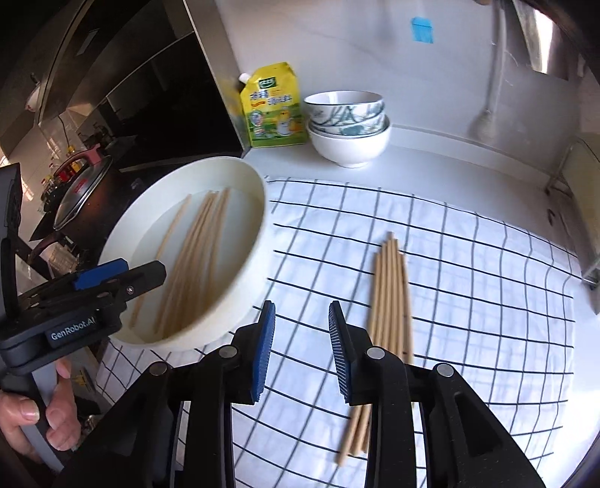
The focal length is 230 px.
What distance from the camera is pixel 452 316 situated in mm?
207

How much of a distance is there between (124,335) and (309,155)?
1.365 ft

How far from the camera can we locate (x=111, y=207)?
313 mm

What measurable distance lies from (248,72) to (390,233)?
0.409 m

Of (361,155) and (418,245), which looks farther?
(361,155)

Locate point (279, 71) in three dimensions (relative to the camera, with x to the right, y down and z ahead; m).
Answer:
(-0.041, -0.346, 0.329)

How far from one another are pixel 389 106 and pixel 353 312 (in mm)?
353

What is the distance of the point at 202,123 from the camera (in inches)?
15.59

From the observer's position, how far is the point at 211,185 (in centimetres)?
35.0

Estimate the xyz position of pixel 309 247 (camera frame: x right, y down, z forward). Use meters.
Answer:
(0.010, -0.011, 0.288)

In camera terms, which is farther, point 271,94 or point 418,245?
point 271,94

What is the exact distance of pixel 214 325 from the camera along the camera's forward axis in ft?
0.637

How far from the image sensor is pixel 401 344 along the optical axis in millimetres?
203

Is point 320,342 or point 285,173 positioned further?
point 285,173

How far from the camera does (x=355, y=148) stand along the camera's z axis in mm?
294

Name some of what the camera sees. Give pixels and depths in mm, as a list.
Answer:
- white checked cloth (469, 293): 214 mm
- yellow pouch (272, 107): 386 mm
- tabletop (431, 158): 348 mm

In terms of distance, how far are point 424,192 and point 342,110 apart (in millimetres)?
172

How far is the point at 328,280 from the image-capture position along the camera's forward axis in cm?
25.9
